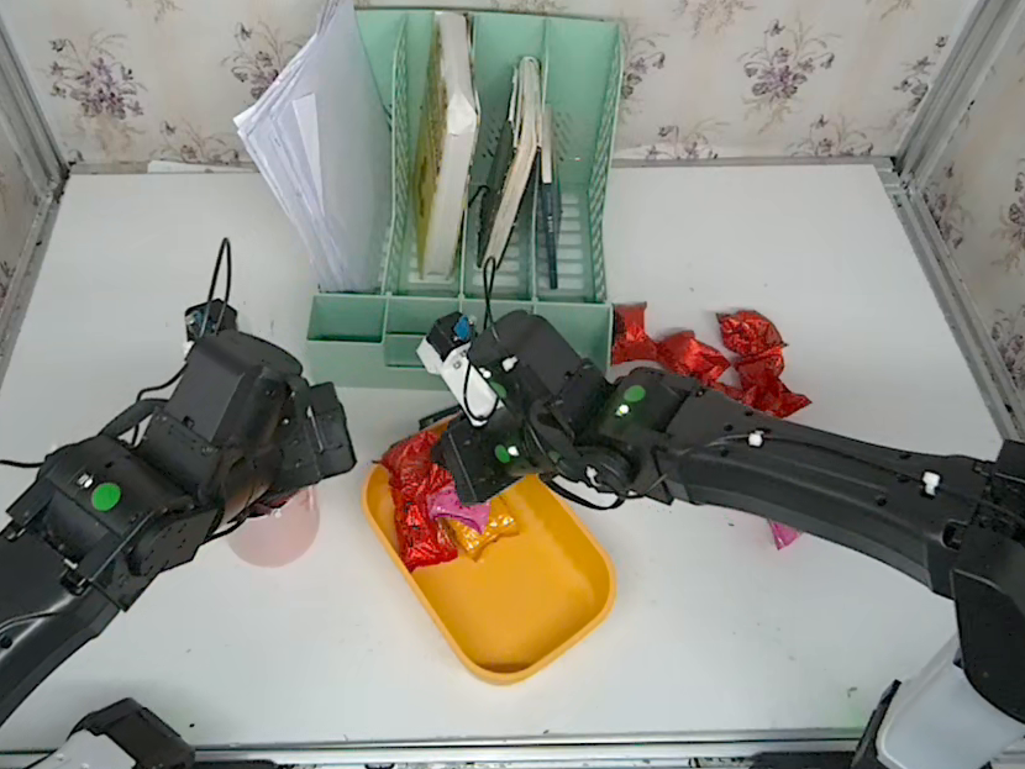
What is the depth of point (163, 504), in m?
0.479
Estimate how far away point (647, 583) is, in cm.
87.3
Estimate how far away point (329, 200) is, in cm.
97.5
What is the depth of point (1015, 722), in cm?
48.4
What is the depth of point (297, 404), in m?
0.643
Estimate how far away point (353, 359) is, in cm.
97.3
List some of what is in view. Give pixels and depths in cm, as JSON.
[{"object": "dark notebooks in organizer", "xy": [521, 161], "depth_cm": 97.7}, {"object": "white paper stack", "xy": [319, 130], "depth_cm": 92.0}, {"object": "white book in organizer", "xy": [452, 106], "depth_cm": 91.0}]
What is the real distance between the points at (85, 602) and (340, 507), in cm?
48.2
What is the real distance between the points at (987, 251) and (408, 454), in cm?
80.5
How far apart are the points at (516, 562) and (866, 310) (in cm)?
53.4
